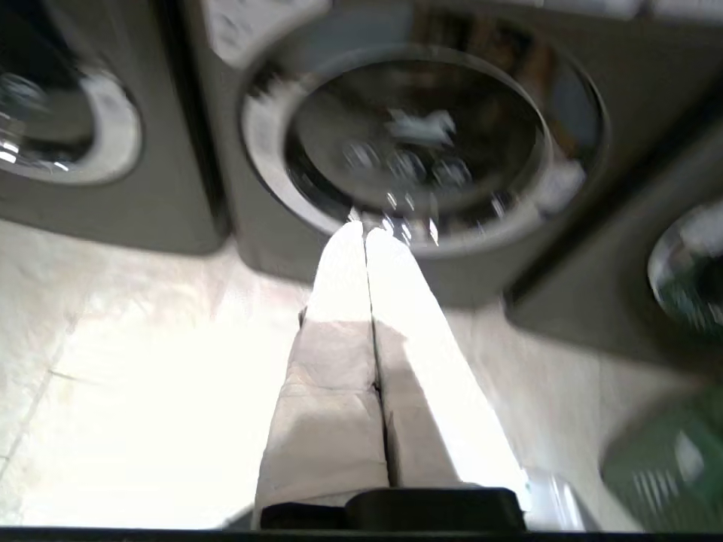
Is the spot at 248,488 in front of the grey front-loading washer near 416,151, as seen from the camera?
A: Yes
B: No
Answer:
B
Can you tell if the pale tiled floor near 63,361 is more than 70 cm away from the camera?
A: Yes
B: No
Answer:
A
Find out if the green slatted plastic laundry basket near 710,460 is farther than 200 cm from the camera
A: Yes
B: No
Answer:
B
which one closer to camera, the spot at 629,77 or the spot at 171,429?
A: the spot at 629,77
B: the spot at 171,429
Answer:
A
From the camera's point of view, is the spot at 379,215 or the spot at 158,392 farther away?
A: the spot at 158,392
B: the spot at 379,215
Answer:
A
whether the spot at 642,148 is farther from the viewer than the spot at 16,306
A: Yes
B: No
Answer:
B
